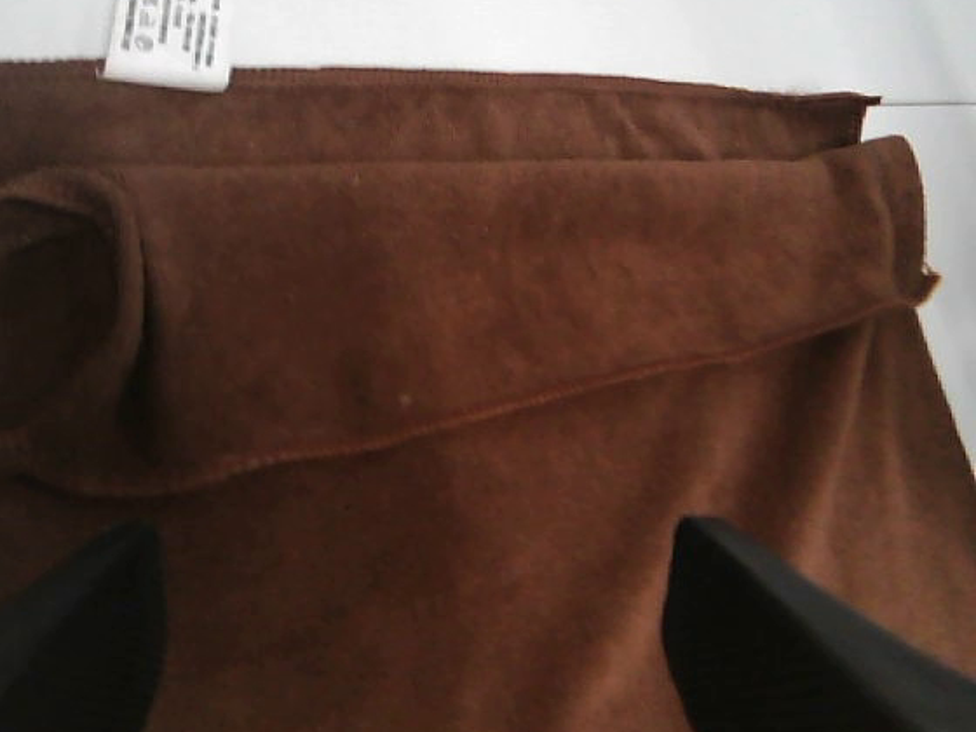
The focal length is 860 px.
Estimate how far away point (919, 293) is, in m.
0.324
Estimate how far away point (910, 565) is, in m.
0.294
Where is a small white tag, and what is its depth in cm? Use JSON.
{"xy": [166, 27], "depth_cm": 19.0}
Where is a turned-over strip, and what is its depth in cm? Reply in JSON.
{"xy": [454, 323], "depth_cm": 22.1}
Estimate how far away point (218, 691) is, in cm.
17.8
